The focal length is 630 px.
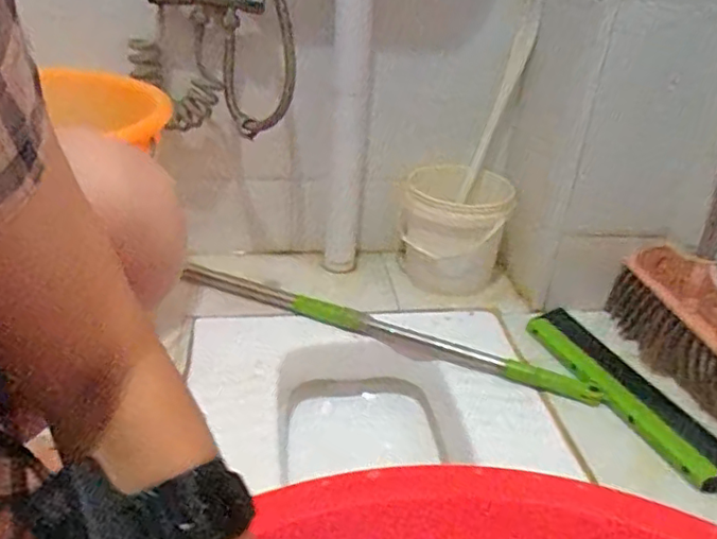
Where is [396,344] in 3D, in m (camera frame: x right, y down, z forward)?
(0.049, 0.098, 0.822)

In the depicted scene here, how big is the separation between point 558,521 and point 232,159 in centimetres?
69.0

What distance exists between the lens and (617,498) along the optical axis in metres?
0.425

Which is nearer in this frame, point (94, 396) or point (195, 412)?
point (94, 396)

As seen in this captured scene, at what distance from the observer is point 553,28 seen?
0.852m

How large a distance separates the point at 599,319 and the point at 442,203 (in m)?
0.299

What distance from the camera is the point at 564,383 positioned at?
2.516 feet

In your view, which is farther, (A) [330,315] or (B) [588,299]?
(B) [588,299]

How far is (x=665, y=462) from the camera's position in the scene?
0.679 m

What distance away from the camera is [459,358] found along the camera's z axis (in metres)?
0.801

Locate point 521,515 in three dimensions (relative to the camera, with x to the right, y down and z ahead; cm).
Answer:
(10.8, 16.3, 41.7)

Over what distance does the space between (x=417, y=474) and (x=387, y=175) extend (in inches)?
24.14

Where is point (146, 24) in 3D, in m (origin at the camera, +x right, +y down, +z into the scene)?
(-0.266, -0.307, 0.791)

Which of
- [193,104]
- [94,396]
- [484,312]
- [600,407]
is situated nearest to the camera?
[94,396]

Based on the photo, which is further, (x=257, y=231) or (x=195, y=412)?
(x=257, y=231)

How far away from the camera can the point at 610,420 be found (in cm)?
72.9

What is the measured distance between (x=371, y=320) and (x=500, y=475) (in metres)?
0.418

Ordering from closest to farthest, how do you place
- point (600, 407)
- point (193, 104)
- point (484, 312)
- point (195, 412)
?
point (195, 412), point (600, 407), point (193, 104), point (484, 312)

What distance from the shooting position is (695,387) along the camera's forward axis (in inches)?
30.62

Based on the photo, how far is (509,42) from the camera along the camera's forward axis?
34.56 inches

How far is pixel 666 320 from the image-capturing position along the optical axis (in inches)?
32.32

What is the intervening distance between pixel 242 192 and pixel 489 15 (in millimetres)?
436

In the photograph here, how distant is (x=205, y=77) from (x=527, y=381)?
0.561m
